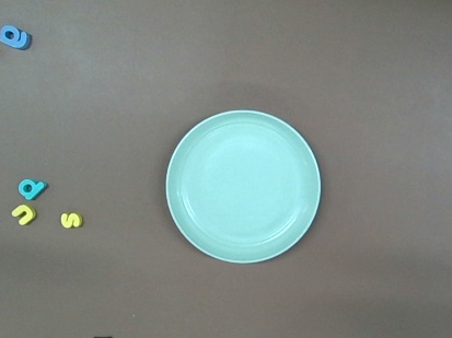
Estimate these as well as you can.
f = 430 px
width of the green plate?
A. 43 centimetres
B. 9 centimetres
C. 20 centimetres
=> C. 20 centimetres
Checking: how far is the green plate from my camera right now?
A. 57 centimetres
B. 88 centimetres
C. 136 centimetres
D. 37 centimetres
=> A. 57 centimetres
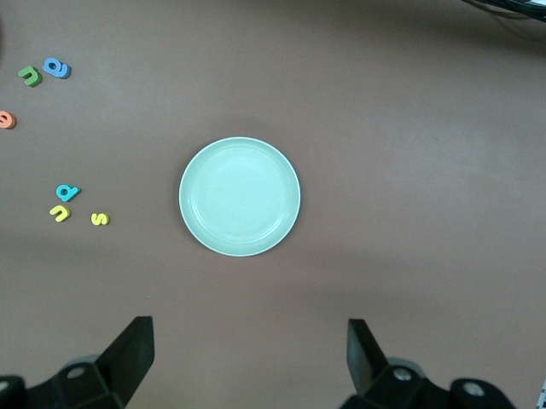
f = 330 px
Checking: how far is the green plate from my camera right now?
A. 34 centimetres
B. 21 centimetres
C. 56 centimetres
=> C. 56 centimetres
